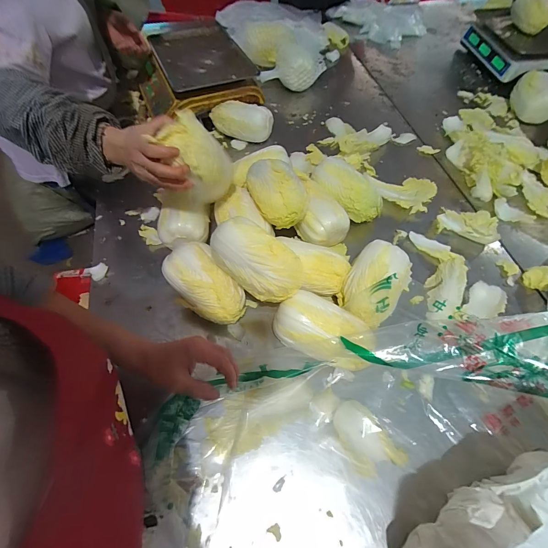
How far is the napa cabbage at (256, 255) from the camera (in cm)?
50.5
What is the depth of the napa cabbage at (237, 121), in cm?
84.5
